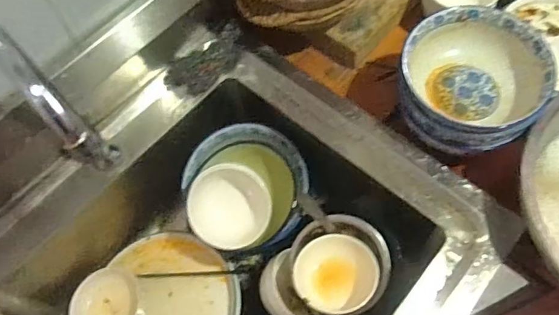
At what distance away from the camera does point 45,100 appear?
1.278ft

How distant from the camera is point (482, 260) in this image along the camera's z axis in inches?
23.53

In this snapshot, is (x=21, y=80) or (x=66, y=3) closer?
(x=21, y=80)

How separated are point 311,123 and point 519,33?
31.3cm

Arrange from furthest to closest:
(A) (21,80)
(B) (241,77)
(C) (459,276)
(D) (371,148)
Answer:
(B) (241,77) → (D) (371,148) → (C) (459,276) → (A) (21,80)

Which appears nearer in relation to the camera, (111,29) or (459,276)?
(459,276)

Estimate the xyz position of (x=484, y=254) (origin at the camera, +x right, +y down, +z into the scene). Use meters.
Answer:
(0.260, 0.123, 0.599)

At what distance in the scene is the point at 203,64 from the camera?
0.732 m

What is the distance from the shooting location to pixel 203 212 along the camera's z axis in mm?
701

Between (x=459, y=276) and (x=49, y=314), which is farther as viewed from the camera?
(x=49, y=314)

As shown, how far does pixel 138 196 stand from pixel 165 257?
0.360 feet

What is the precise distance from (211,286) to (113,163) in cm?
25.7

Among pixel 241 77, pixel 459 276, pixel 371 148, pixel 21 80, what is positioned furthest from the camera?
pixel 241 77

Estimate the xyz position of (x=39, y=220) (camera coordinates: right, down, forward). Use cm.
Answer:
(-32.3, 8.5, 66.1)

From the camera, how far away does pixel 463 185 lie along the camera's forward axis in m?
0.637

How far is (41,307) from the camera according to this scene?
2.257ft

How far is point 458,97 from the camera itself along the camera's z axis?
2.204 feet

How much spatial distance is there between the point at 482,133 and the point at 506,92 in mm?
102

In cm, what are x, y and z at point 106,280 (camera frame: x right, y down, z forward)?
(-26.9, 19.1, 76.2)

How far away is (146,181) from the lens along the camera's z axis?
0.809 m

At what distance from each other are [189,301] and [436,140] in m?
0.458

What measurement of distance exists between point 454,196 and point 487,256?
0.287ft

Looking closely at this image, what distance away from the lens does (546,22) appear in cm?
78.2
